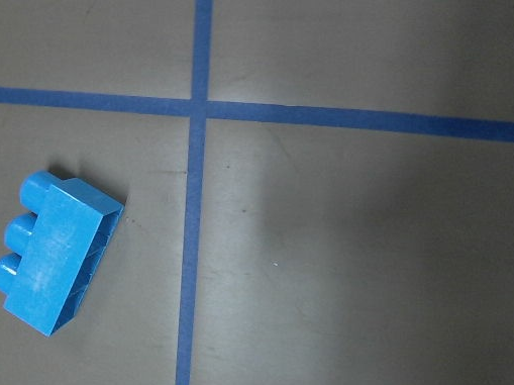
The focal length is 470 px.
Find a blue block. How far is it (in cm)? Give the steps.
Location: (59, 245)
Edge pixels: (18, 317), (80, 180)
Apparent size = sqrt((80 - 18)^2 + (317 - 180)^2) = 150 px
True size ≈ 9.8 cm
Distance = focal length * true size / apparent size = 470 * 9.8 / 150 = 30.7 cm
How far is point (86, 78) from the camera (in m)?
0.285
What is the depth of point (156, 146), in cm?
28.6
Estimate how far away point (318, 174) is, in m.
0.267
